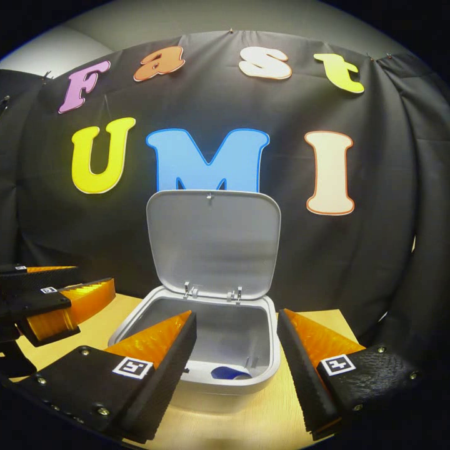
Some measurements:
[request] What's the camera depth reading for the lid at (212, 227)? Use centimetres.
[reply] That's 26.3 cm.
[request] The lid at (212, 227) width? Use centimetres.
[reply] Looks like 18.2 cm.
